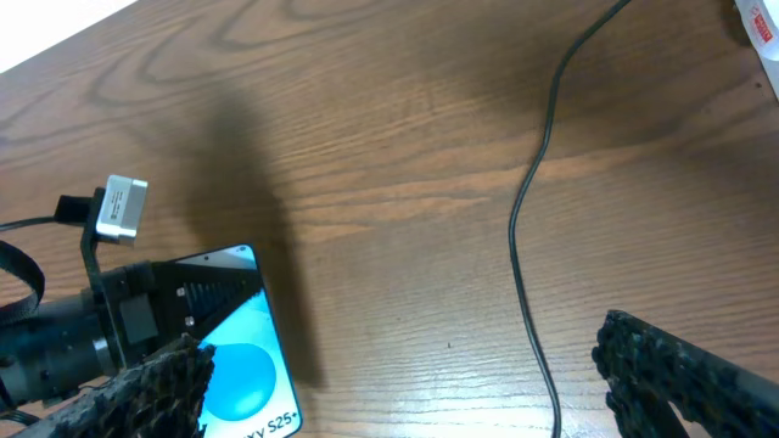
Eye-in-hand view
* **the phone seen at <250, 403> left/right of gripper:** left
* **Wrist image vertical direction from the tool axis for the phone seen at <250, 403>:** down
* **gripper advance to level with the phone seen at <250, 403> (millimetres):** 136
